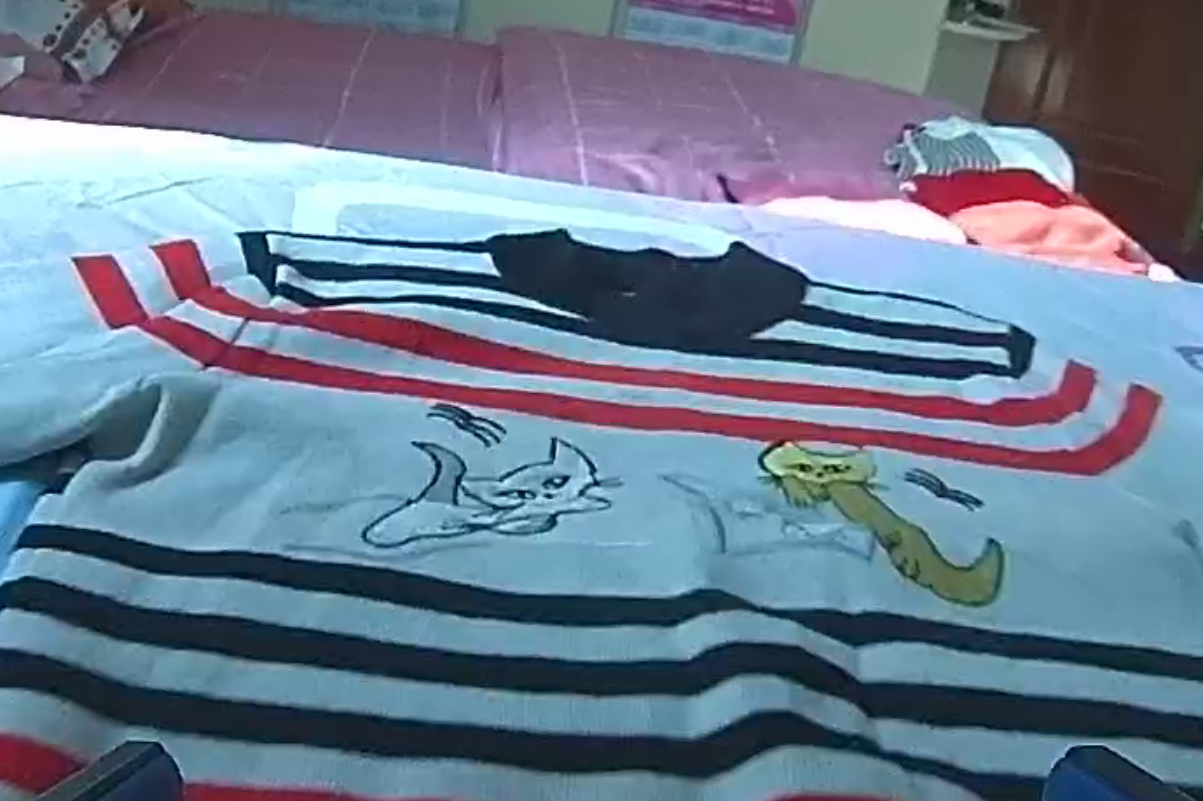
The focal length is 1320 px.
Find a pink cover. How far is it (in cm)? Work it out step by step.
Location: (613, 114)
Edges: (498, 96), (884, 152)
Span in pixels = sqrt((884 - 498)^2 + (152 - 96)^2) = 390 px
Real span: about 59.6 cm
Depth = focal length * real span / span in pixels = 1320 * 59.6 / 390 = 201.7 cm
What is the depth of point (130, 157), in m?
0.695
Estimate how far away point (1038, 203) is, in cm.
173.5
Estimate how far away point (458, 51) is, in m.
2.242
